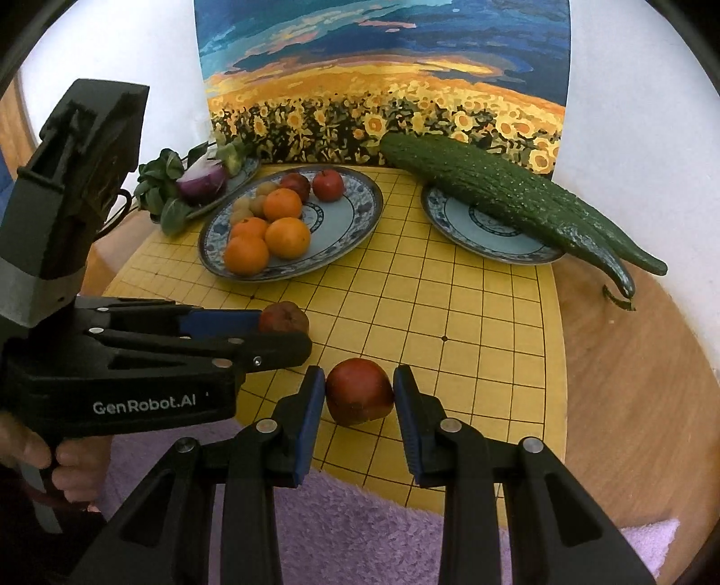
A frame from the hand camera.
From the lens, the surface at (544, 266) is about 19 centimetres away.
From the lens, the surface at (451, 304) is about 18 centimetres away.
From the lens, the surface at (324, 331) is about 18 centimetres away.
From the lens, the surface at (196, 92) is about 32 centimetres away.
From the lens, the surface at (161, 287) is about 22 centimetres away.
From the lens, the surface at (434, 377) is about 15 centimetres away.
